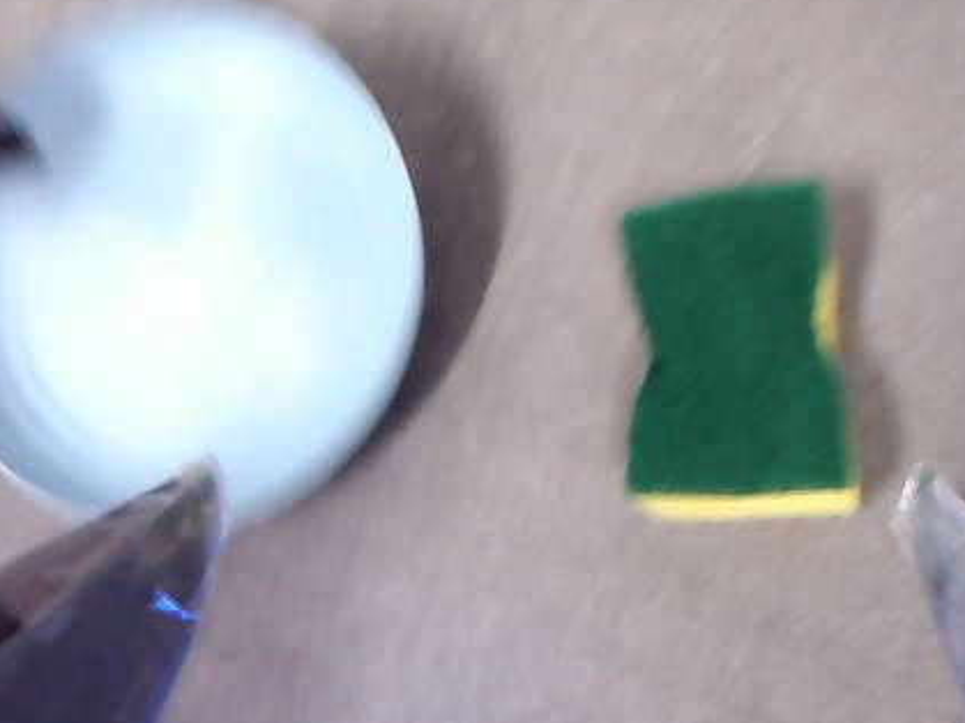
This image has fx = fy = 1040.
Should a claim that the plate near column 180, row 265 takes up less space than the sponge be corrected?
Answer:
yes
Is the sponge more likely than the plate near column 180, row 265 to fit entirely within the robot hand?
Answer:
yes
